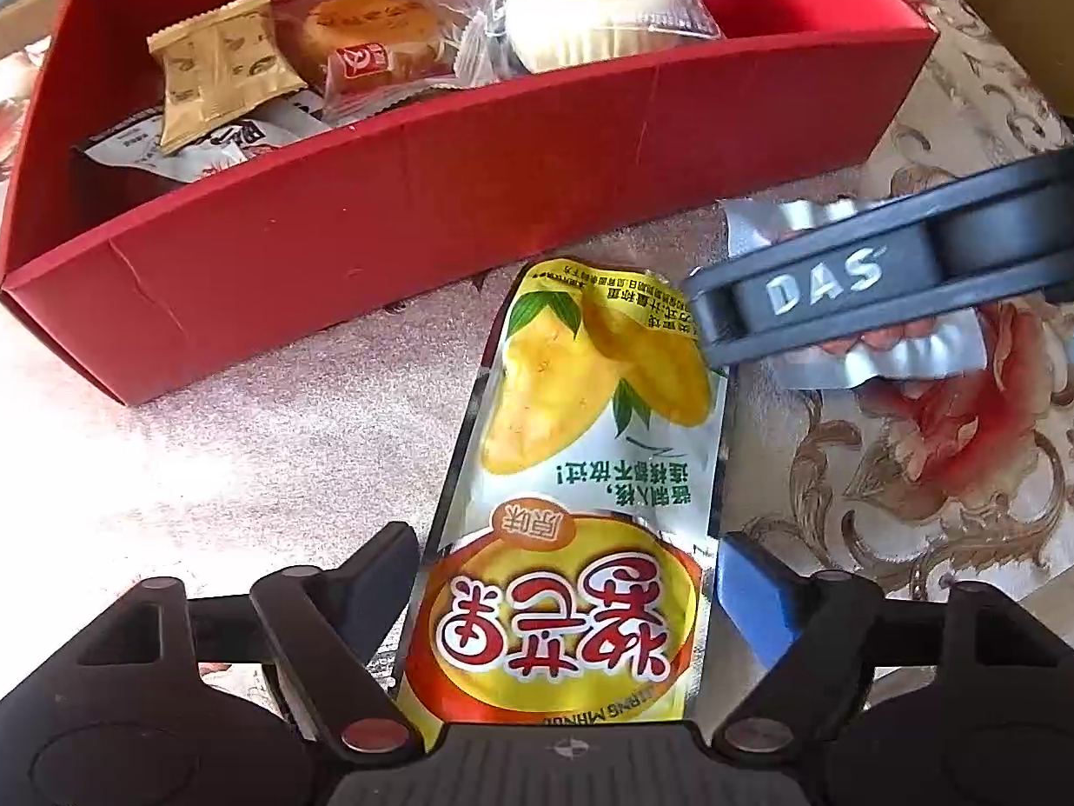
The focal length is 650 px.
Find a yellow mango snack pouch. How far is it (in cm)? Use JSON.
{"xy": [582, 503], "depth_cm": 14.7}
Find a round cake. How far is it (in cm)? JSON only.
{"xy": [365, 34], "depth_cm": 19.2}
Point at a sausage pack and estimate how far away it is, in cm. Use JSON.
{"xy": [912, 356], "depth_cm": 18.5}
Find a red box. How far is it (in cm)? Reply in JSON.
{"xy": [434, 225], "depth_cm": 16.1}
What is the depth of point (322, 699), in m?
0.066
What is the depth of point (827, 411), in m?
0.183
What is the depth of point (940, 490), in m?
0.176
